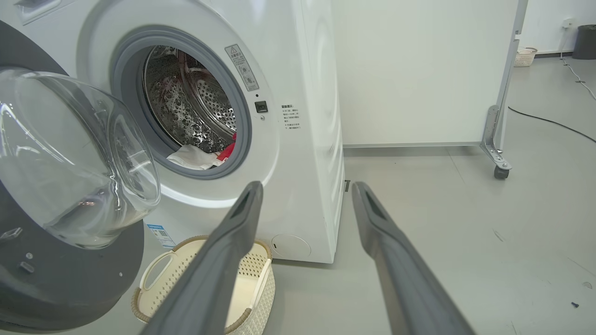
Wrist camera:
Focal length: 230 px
| the spot at (x=435, y=17) depth value (cm) | 75.8 |
| front-most of the spot at (x=414, y=22), the spot at (x=489, y=306) | spot at (x=489, y=306) |
| the spot at (x=461, y=190) distance from lens (cm) | 86.8 |
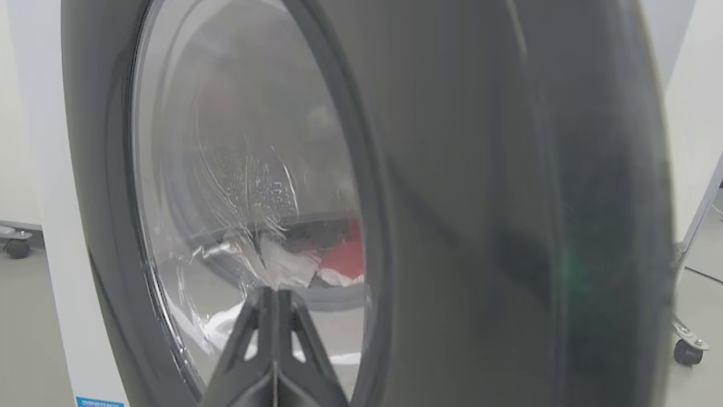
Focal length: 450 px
| the spot at (x=0, y=130) depth value (cm) | 99.6 |
| front-most of the spot at (x=718, y=60), the spot at (x=720, y=350) | spot at (x=718, y=60) |
| the spot at (x=91, y=330) distance from lens (cm) | 48.3 |
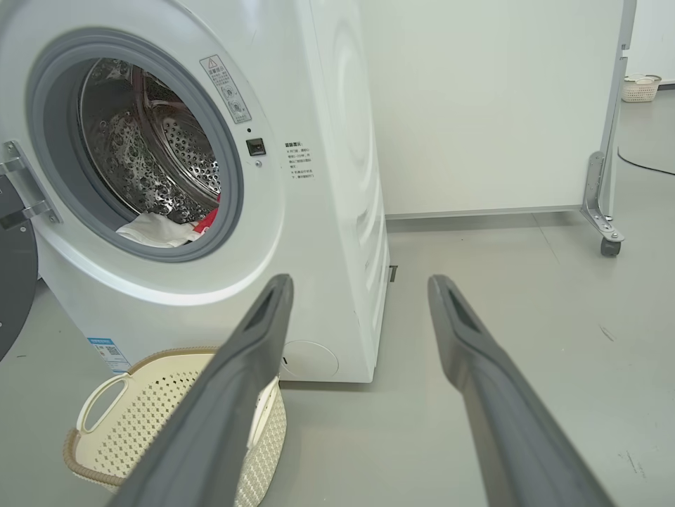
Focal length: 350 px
| the spot at (x=291, y=184) depth value (cm) | 46.8 |
| front-most of the spot at (x=517, y=104), the spot at (x=369, y=241) | spot at (x=369, y=241) |
| the spot at (x=486, y=204) distance from lens (cm) | 108.1 |
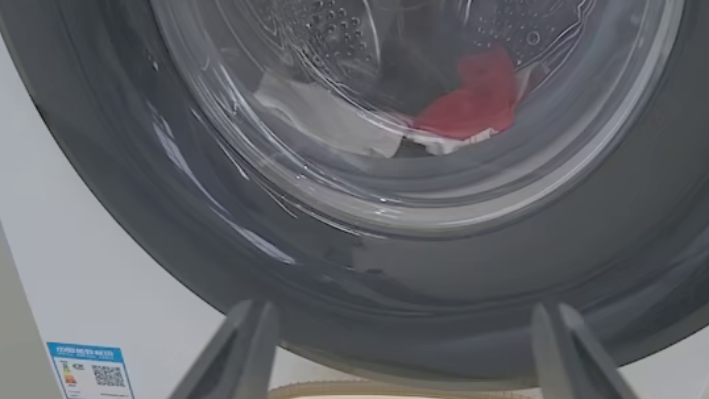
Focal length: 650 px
| the spot at (x=106, y=339) depth value (cm) | 56.9 |
| the spot at (x=25, y=163) distance from lens (cm) | 49.2 |
